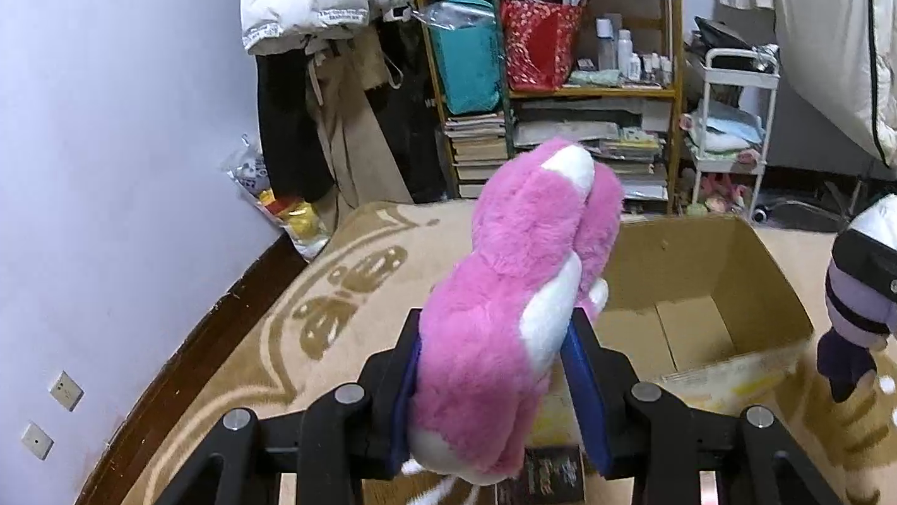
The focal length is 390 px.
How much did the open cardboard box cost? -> I can't tell the box's price from the photo.
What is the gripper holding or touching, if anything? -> A pink and white plush toy
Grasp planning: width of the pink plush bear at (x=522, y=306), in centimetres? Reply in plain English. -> The width of the pink plush bear at (x=522, y=306) is 3.6 cm.
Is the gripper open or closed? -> It is partly open, with its jaws closed around an object between them.
